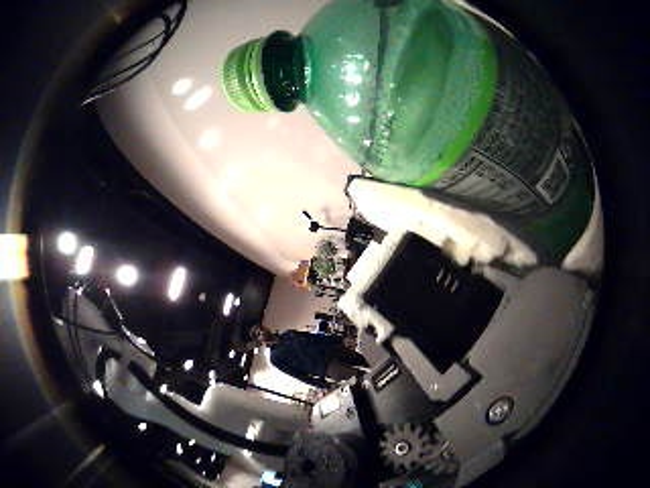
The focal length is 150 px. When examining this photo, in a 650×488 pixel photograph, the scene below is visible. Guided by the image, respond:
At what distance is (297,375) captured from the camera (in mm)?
1216

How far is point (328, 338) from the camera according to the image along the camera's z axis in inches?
61.88

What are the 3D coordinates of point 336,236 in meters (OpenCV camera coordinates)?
(0.140, -0.045, 1.774)

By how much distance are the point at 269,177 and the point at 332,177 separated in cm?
49.9

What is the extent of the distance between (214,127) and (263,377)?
639.0cm

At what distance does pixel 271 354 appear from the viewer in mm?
1337

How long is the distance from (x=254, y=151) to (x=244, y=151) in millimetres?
88

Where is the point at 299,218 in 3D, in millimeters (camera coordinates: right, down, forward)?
(-245, -225, 1576)

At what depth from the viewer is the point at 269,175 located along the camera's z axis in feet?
3.67

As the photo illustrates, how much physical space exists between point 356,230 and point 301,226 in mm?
649

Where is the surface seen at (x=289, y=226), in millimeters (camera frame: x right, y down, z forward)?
(-394, -162, 1781)

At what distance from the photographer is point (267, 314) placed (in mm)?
5720

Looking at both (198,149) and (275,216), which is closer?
(198,149)

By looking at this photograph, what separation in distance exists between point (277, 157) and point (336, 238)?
111.4 cm

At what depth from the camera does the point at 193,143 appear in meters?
0.88

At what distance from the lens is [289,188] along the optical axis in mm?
1201

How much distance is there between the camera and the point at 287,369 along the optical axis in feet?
4.12

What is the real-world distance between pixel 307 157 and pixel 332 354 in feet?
5.59

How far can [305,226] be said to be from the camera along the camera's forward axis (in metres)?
1.69

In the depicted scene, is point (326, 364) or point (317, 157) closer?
point (317, 157)

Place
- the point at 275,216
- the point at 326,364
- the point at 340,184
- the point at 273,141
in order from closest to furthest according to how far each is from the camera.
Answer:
the point at 273,141 → the point at 340,184 → the point at 326,364 → the point at 275,216

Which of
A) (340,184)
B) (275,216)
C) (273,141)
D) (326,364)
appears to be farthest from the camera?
(275,216)

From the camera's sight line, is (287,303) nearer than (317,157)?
No
